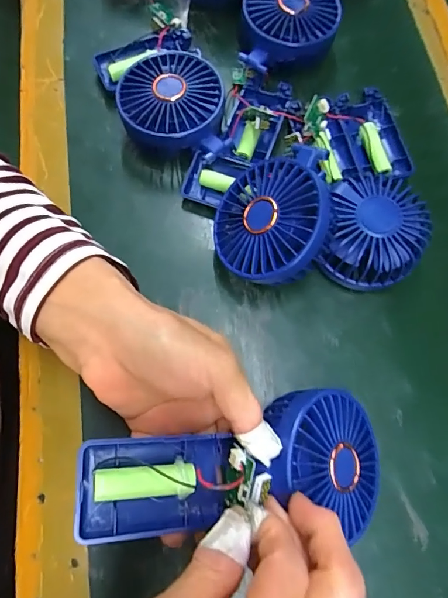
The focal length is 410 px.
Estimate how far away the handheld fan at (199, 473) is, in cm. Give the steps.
Opposite edges: (78, 466), (378, 468)
True size ≈ 15.8 cm
Apparent size = √((378 − 78)² + (468 − 466)²) = 300 px
Distance from the camera = focal length × true size ÷ apparent size = 410 × 15.8 ÷ 300 = 21.6 cm
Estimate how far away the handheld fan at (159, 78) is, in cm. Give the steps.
Opposite edges: (155, 3), (173, 153)
True size ≈ 13.1 cm
Apparent size = √((173 − 155)² + (153 − 3)²) = 151 px
Distance from the camera = focal length × true size ÷ apparent size = 410 × 13.1 ÷ 151 = 35.6 cm
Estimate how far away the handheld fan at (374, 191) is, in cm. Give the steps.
Opposite edges: (376, 89), (359, 290)
True size ≈ 16.4 cm
Apparent size = √((376 − 359)² + (290 − 89)²) = 202 px
Distance from the camera = focal length × true size ÷ apparent size = 410 × 16.4 ÷ 202 = 33.3 cm
